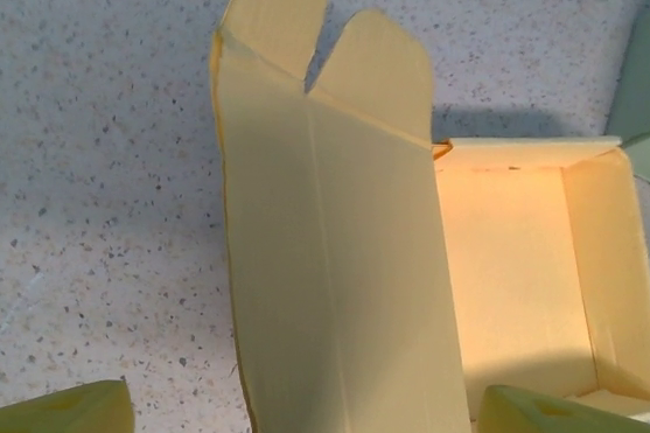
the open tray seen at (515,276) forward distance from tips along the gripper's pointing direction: 16 centimeters.
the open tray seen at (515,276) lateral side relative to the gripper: Right.
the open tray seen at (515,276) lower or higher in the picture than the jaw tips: Higher.
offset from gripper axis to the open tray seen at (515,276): Right by 12 centimeters; down by 7 centimeters.
